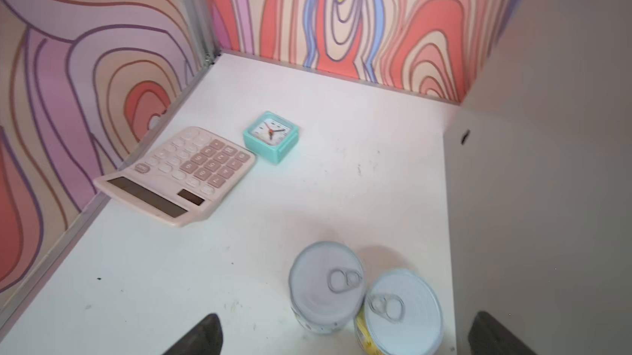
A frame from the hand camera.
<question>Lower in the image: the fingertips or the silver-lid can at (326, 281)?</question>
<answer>The fingertips.</answer>
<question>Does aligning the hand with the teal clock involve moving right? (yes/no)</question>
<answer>No.</answer>
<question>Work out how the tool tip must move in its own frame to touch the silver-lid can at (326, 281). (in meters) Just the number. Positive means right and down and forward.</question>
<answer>-0.016, 0.097, 0.117</answer>
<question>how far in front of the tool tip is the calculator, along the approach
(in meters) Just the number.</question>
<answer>0.222</answer>
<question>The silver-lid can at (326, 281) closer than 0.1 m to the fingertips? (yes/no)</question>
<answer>No.</answer>
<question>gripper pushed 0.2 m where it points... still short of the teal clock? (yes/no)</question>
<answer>Yes.</answer>
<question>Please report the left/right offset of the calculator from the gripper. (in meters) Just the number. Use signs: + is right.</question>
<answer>-0.207</answer>
